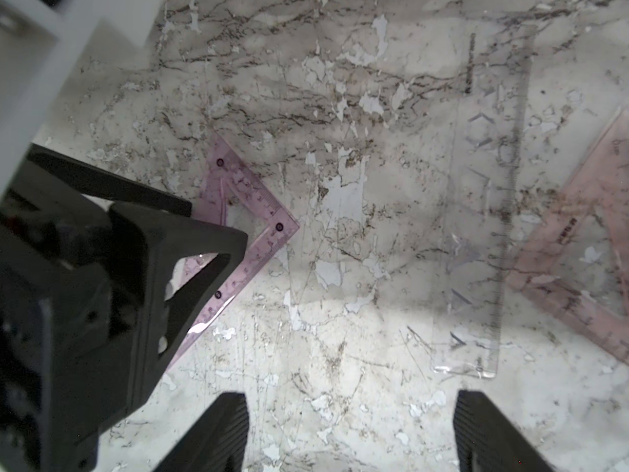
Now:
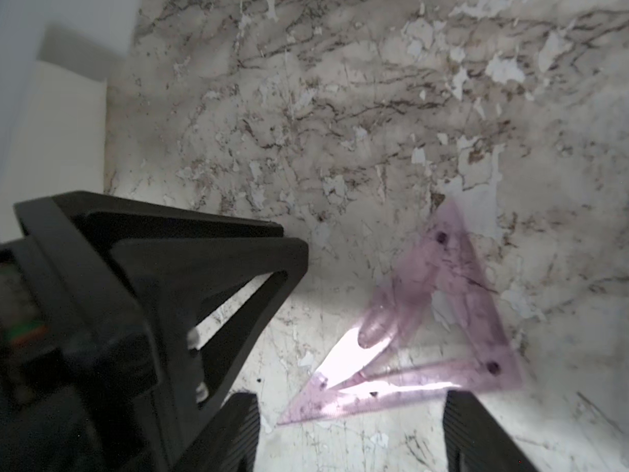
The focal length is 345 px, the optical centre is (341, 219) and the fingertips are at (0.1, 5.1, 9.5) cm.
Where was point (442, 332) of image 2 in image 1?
[322, 291]
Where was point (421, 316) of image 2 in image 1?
[307, 279]
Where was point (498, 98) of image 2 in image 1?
[366, 123]
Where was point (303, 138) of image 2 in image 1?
[217, 135]
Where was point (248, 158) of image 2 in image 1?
[165, 147]
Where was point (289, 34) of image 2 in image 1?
[209, 47]
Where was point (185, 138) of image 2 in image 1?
[100, 122]
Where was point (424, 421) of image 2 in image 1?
[306, 360]
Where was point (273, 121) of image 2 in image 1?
[191, 117]
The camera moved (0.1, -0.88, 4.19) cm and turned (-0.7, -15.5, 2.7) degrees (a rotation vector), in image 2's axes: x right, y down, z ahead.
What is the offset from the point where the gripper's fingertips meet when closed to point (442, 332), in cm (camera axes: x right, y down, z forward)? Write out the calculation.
Same point in image 1: (322, 291)
Lens distortion: small
Without the rotation = (322, 291) rotated by (0.7, 15.5, -2.7) degrees = (420, 287)
Parallax in y = 287 - 332 = -45 px
Pixels from centre = 287 - 219 = 68 px
Depth = (focal length × move down - pixels from centre × move ahead) / parallax = (345 × (-0.88) - 68 × 4.19) / (-45) = (-303.6 - 284.92) / (-45) = -588.52 / (-45) = 13.1 cm
Right of the camera ≈ 3.8 cm
Down from the camera ≈ 4.0 cm
Offset = (right, down, depth) - fingertips = (3.8, 4.0, 13.1) - (0.1, 5.1, 9.5) = (3.7, -1.1, 3.6) cm
Would closing now pinch that exact spot? no
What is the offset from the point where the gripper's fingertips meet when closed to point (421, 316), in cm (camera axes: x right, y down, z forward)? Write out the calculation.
Same point in image 1: (307, 279)
Lens distortion: small
Without the rotation = (307, 279) rotated by (0.7, 15.5, -2.7) degrees = (404, 275)
Parallax in y = 275 - 316 = -41 px
Pixels from centre = 275 - 219 = 56 px
Depth = (focal length × move down - pixels from centre × move ahead) / parallax = (345 × (-0.88) - 56 × 4.19) / (-41) = (-303.6 - 234.64) / (-41) = -538.24 / (-41) = 13.1 cm
Right of the camera ≈ 3.0 cm
Down from the camera ≈ 3.4 cm
Offset = (right, down, depth) - fingertips = (3.0, 3.4, 13.1) - (0.1, 5.1, 9.5) = (2.9, -1.7, 3.6) cm
Would closing now pinch that exact spot? no
